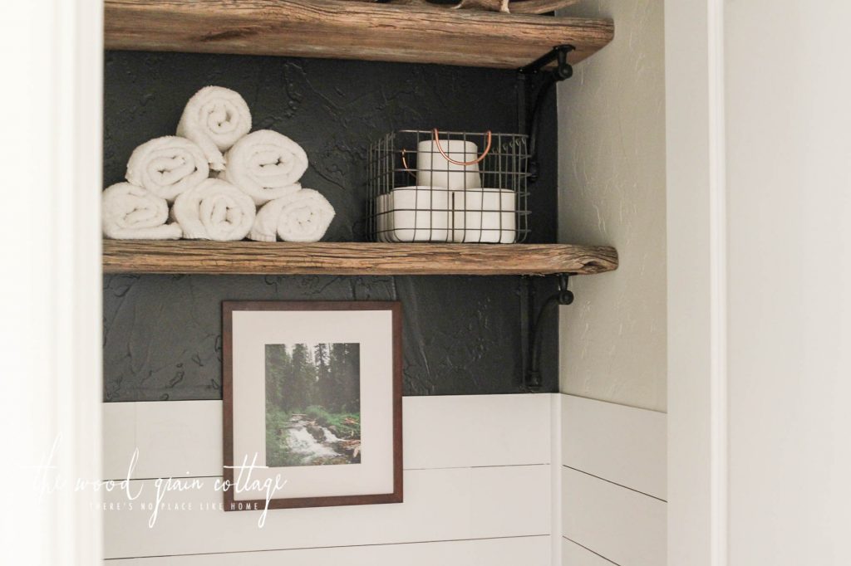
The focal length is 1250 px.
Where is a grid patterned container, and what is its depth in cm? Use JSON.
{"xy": [450, 187], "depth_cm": 214.1}
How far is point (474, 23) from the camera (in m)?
2.090
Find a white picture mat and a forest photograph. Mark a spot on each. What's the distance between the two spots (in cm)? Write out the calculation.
White picture mat: at (371, 397), depth ≈ 229.3 cm
Forest photograph: at (312, 404), depth ≈ 226.7 cm
Gap across the image ≈ 10.6 cm
Depth gap = 229.3 - 226.7 = 2.6 cm
Distance = √(gap across the image² + depth gap²) = √(10.6² + 2.6²) = 10.9 cm
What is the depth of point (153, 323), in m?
2.227
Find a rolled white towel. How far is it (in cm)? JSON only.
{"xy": [266, 166], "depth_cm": 207.1}
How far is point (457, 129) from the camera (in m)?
2.359
